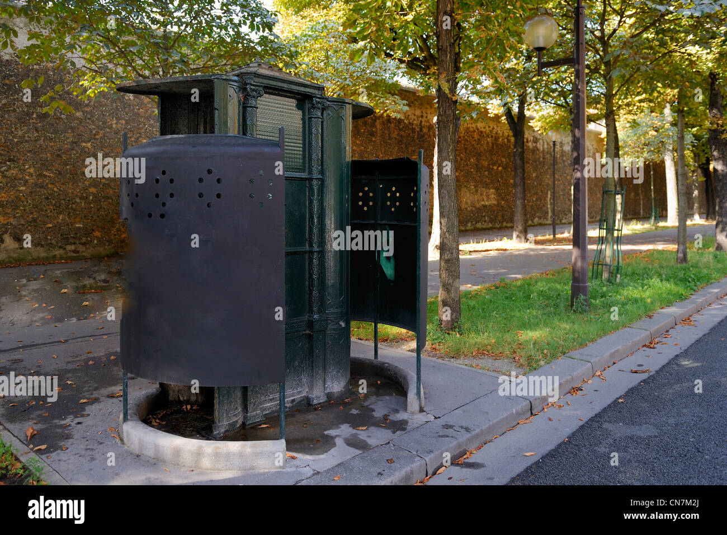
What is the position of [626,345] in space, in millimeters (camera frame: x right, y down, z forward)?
(3209, 945, 6562)

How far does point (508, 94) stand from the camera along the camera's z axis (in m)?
9.44

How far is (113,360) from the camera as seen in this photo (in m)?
6.09

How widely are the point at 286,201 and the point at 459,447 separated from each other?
2326 mm

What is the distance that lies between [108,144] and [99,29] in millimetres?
6775

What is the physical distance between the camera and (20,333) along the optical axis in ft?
24.3

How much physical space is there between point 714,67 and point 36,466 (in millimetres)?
13791

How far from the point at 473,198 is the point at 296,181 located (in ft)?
69.5

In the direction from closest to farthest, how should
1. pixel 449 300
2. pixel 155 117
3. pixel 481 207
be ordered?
pixel 449 300 < pixel 155 117 < pixel 481 207

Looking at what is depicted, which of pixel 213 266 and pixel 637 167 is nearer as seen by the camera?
pixel 213 266

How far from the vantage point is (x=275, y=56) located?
937cm

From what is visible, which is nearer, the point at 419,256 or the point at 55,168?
the point at 419,256

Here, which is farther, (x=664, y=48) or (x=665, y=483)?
(x=664, y=48)

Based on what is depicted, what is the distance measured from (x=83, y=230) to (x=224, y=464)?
1228 cm

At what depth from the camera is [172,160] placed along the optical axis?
338cm

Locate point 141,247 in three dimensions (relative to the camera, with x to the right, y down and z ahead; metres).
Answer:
(-1.45, -0.13, 3.52)

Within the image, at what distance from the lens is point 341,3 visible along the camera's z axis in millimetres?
13859

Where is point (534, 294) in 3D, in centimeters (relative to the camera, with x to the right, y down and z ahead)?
(297, 46, 934)

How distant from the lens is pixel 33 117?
12703 millimetres

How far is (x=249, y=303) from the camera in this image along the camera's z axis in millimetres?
3434

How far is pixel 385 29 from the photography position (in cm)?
700

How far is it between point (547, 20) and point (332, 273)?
219 inches

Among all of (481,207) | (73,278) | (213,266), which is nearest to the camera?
(213,266)
